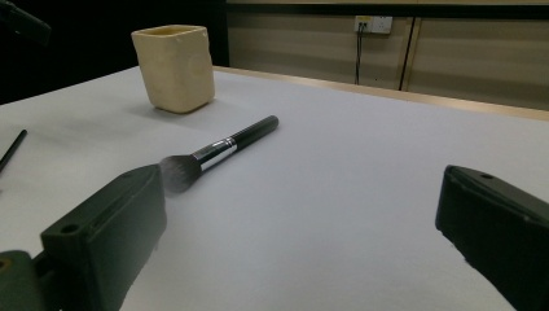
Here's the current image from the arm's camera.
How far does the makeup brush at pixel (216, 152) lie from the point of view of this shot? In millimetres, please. 289 millimetres.
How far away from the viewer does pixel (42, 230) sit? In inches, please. 8.8 inches.
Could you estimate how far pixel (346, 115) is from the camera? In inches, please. 15.1 inches.
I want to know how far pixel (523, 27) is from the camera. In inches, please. 44.1 inches.
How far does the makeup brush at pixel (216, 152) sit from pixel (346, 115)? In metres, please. 0.190 metres.
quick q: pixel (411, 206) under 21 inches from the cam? Yep.
